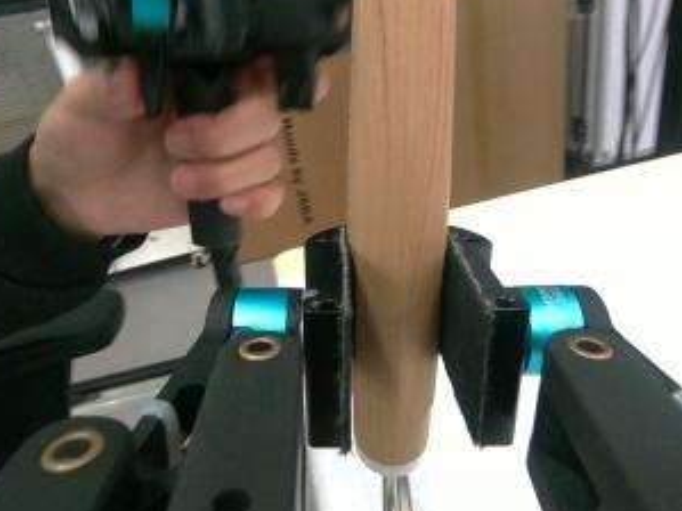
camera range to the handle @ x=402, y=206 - 8 cm
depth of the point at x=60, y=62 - 189 cm
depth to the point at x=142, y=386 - 148 cm
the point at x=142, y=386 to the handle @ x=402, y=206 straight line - 157 cm
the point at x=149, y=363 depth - 155 cm
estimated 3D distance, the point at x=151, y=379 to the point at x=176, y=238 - 75 cm
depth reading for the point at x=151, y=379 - 149 cm
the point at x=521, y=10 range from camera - 171 cm
